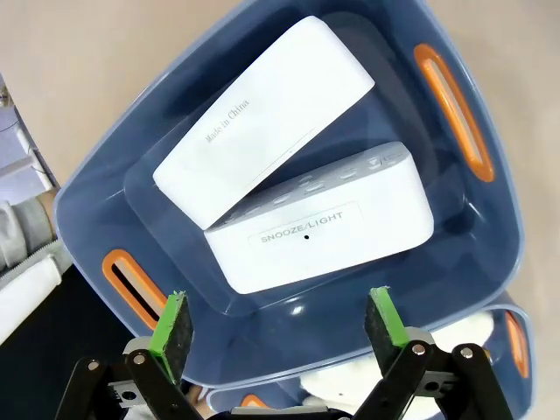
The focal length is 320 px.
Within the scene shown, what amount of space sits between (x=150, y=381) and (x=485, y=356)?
0.358ft

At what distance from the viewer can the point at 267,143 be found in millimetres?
156

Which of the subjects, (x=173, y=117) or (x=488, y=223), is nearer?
(x=488, y=223)

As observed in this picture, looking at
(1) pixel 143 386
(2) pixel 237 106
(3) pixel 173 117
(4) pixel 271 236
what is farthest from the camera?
(3) pixel 173 117

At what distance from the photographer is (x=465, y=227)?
0.212 meters

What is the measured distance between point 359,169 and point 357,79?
0.172ft

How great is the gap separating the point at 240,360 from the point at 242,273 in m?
0.105

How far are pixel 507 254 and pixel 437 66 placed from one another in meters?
0.111

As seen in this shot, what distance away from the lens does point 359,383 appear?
0.254m

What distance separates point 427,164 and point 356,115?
0.213ft

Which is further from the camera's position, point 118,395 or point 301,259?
point 301,259

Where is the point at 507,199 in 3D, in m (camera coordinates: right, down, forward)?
(0.116, -0.008, 0.133)

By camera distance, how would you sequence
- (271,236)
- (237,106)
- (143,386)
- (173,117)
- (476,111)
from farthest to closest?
(173,117) > (271,236) > (237,106) > (476,111) > (143,386)

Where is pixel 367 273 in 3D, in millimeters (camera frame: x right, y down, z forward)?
(72, 48, 251)

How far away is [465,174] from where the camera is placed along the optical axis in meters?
0.196

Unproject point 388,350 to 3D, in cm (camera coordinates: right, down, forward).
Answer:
(4.0, 5.0, 10.5)

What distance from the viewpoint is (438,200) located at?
226 mm

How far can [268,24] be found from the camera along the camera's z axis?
14.9cm

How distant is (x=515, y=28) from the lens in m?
0.160

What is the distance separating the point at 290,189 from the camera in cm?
19.8

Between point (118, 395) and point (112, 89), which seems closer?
point (118, 395)

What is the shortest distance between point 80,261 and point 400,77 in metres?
0.275

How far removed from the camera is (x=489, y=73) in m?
0.182
